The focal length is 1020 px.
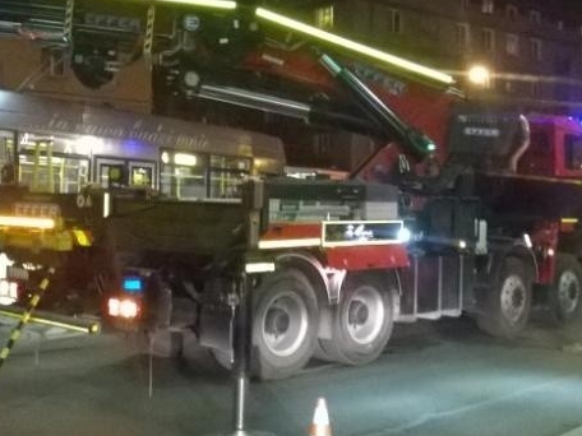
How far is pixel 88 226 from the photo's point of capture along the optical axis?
9.60m

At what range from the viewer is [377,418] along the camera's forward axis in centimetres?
864

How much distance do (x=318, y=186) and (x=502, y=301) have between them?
439cm

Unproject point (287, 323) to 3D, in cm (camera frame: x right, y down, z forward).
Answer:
(-3, 104, 1007)

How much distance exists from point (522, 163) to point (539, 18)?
162ft

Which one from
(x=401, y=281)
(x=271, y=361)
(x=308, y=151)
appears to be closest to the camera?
(x=271, y=361)

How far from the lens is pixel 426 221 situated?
12.9 metres

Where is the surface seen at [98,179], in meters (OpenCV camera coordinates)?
(-2.70, -0.55, 14.28)

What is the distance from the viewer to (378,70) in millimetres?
12362

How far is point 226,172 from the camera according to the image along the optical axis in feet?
54.8

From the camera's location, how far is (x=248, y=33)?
33.0 feet

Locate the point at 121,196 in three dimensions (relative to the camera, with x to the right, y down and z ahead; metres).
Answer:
(-1.60, -0.20, 9.64)

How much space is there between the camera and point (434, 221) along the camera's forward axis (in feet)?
42.3

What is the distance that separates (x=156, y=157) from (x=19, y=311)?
599cm

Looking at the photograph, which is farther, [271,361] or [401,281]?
[401,281]

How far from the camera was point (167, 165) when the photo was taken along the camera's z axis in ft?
50.8

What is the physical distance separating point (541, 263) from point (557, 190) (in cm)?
105

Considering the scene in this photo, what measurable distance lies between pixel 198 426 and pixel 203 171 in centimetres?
846

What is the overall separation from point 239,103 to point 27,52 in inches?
1148

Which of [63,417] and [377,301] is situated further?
[377,301]

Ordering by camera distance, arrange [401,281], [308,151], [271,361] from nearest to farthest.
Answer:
[271,361] < [401,281] < [308,151]

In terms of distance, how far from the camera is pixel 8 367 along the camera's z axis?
34.6 feet

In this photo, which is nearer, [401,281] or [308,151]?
[401,281]
